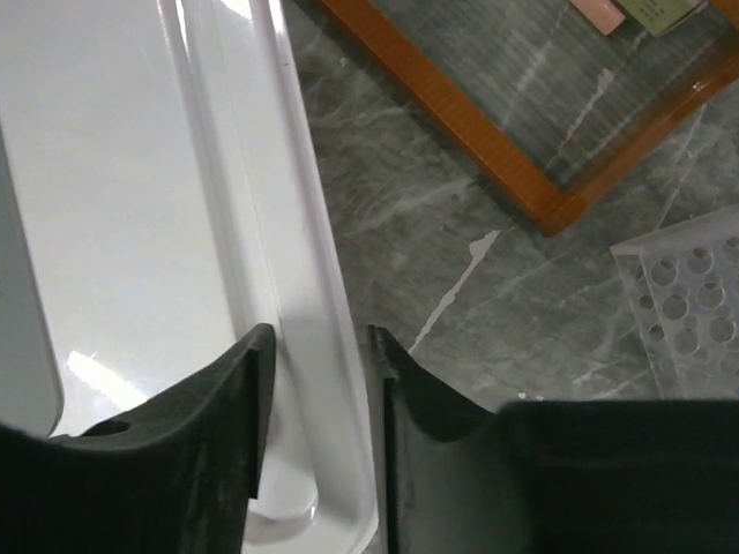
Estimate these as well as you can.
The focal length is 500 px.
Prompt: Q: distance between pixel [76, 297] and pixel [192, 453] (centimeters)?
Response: 9.8

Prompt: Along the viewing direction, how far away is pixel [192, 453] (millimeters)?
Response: 73

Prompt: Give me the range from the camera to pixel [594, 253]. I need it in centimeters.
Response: 30.2

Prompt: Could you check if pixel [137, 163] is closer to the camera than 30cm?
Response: Yes

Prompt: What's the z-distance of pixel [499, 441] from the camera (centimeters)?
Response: 4.1

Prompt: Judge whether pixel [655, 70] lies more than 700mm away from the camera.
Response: No

